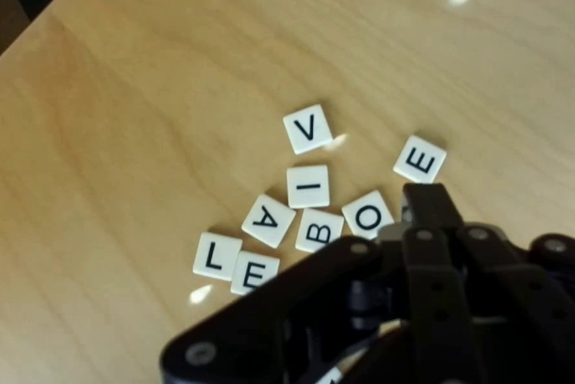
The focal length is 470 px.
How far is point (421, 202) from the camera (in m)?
0.152
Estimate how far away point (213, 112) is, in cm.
22.2
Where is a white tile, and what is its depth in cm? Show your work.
Location: (269, 217)
Endpoints: (249, 210), (286, 230)
Size in the image = √((286 - 249)² + (230 - 210)²) = 42 px
Physical size ≈ 1.9 cm
Depth = focal length × physical size / size in the image = 470 × 1.9 / 42 = 21.3 cm
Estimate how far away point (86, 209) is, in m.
0.219
